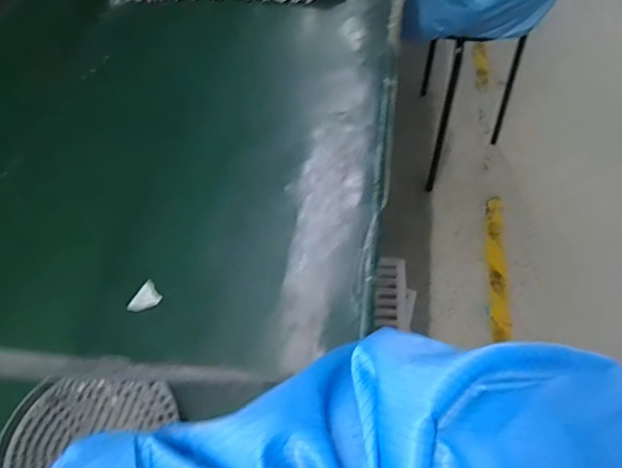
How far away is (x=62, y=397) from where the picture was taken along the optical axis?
1.157ft

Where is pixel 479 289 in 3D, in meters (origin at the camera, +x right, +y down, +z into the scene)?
(0.398, 0.131, 1.208)

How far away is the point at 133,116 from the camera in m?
0.567

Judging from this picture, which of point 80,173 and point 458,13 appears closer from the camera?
point 80,173

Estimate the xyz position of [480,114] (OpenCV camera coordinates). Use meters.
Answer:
(0.504, -0.353, 1.515)

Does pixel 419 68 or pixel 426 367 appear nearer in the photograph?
pixel 426 367

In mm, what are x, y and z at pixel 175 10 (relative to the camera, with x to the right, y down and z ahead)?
(-169, -279, 638)

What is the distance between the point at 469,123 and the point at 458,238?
0.386 metres

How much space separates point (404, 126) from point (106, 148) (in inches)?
43.53

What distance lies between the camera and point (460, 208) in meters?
1.320

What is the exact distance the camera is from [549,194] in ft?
4.450

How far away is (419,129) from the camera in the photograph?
1.518 metres

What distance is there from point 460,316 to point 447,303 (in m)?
0.043

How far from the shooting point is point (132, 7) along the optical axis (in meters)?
0.642

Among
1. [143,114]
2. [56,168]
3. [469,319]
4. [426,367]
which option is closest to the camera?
[426,367]

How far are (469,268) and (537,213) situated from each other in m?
0.255

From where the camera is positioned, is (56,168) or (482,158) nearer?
(56,168)

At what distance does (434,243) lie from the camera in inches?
50.64

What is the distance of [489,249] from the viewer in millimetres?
1267

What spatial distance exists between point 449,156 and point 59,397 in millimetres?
1212

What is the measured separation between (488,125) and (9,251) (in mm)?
1339

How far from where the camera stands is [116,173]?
0.525m

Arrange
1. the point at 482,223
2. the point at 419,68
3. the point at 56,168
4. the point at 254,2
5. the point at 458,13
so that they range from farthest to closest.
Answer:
the point at 419,68 > the point at 482,223 > the point at 458,13 > the point at 254,2 > the point at 56,168
